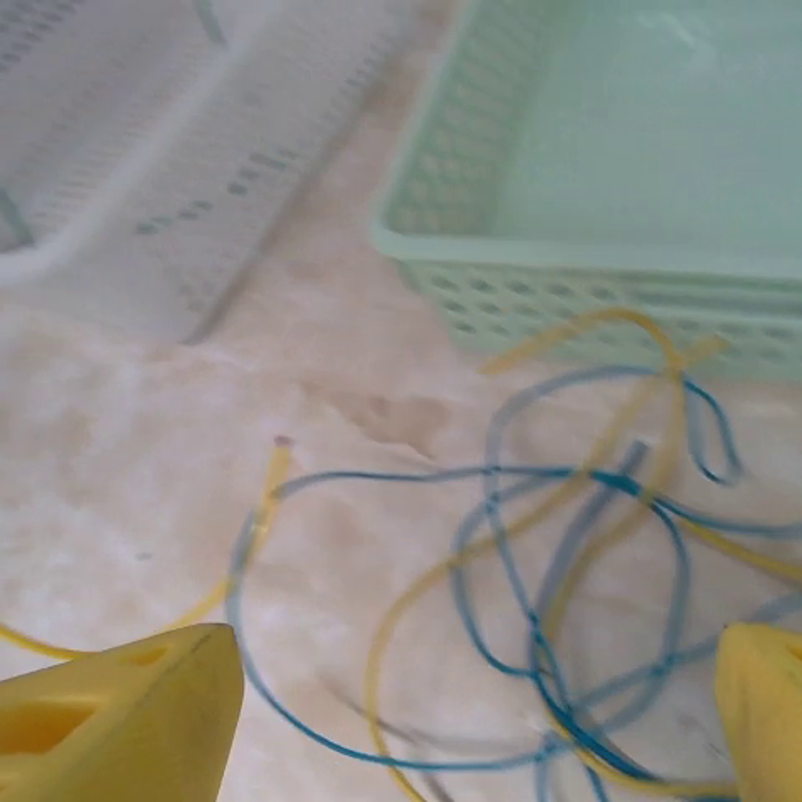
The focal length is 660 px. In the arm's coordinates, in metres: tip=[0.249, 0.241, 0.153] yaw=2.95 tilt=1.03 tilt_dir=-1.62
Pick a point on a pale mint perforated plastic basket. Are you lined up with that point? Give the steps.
Pale mint perforated plastic basket: pixel (772, 176)
Where the gripper would land, going straight down: (581, 744)
Error right in the picture ≈ 0.112 m
Error up in the picture ≈ 0.233 m
Picture right, in the arm's axes = (cos(yaw), sin(yaw)) = (cos(2.95), sin(2.95)) = (-0.982, 0.190)
Picture up, in the arm's axes = (-sin(yaw), cos(yaw)) = (-0.190, -0.982)
Move = error right × picture right + error up × picture up = 0.112 × (-0.982, 0.190) + 0.233 × (-0.190, -0.982) = (-0.154, -0.208) m
Goal = tip + move = (0.249, 0.241) + (-0.154, -0.208) = (0.095, 0.033) m
Length of the move = √((-0.154)² + (-0.208)²) = 0.259 m
Lined up (within 0.02 m)? 0.259 ≥ 0.02, so no
